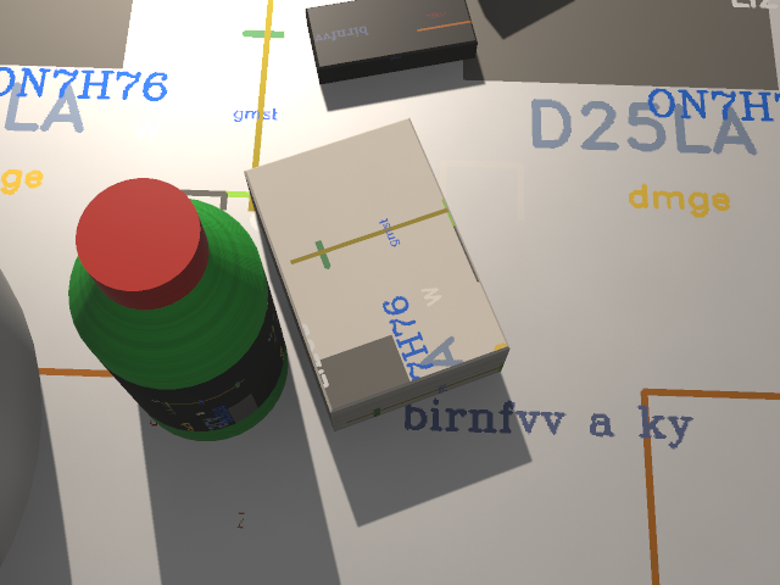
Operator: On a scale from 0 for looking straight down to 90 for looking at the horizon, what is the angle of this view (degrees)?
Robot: 21
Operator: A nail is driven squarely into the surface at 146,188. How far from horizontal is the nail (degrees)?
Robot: 90
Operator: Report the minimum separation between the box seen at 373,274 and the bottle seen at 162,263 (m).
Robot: 0.006
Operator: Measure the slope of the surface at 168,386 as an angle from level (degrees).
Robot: 89
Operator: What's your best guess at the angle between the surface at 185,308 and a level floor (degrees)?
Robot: 58
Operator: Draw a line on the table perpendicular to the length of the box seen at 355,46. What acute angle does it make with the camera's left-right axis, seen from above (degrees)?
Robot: 77
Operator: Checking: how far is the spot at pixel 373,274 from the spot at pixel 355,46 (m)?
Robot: 0.101
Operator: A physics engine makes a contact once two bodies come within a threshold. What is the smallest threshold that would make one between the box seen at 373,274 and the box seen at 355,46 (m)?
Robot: 0.036
